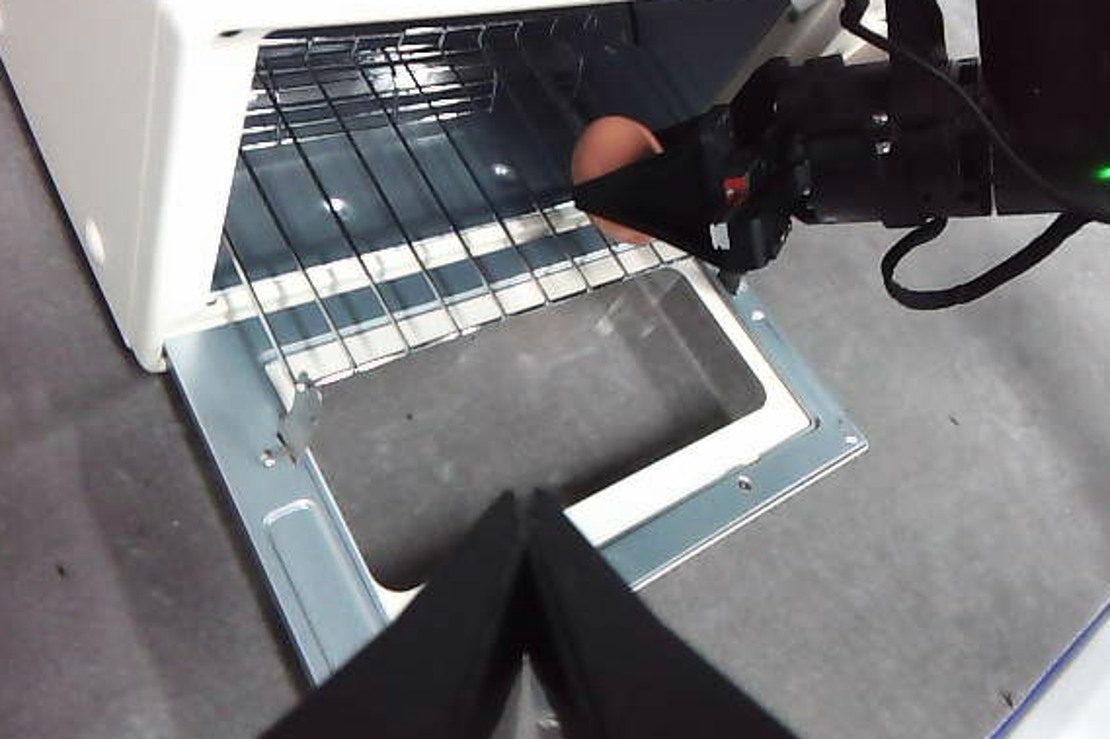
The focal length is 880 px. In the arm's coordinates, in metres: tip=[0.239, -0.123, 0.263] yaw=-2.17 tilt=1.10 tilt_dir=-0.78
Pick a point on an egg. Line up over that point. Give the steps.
Egg: at (613, 143)
Spot straight below the gripper: below the picture
Gap right in the picture ~ 0.086 m
Gap up in the picture ~ 0.259 m
Picture right, in the arm's axes = (cos(yaw), sin(yaw)) = (cos(-2.17), sin(-2.17)) = (-0.564, -0.826)
Picture up, in the arm's axes = (-sin(yaw), cos(yaw)) = (0.826, -0.564)
Move = gap right * picture right + gap up * picture up = 0.086 * (-0.564, -0.826) + 0.259 * (0.826, -0.564) = (0.165, -0.217) m
Target = tip + move = (0.239, -0.123) + (0.165, -0.217) = (0.404, -0.340) m
Distance to move = sqrt(0.165**2 + (-0.217)**2) = 0.273 m
Lined up before the move (within 0.02 m)? 0.273 >= 0.02, so no
